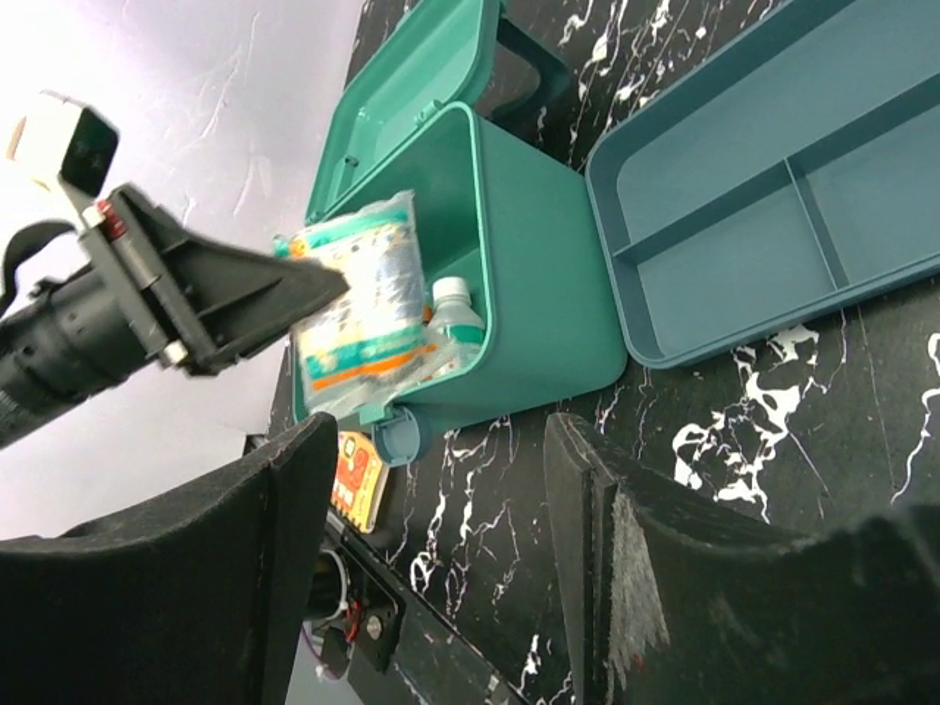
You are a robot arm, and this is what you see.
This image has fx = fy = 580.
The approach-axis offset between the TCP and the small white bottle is 21.4 cm.
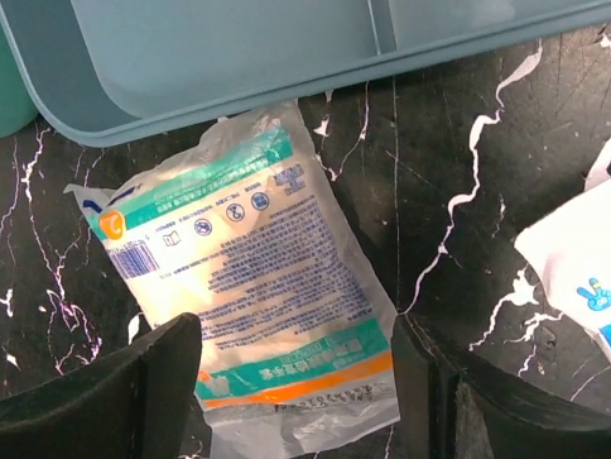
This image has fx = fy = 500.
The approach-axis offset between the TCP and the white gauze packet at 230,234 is 2.2 cm.
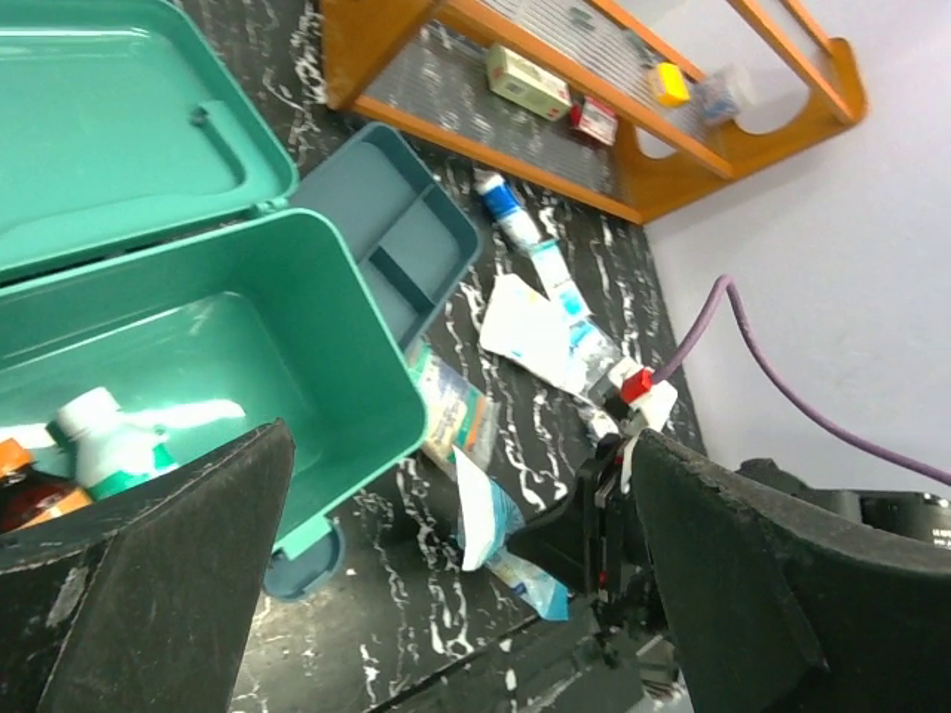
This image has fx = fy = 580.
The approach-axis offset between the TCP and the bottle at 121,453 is 8.0 cm.
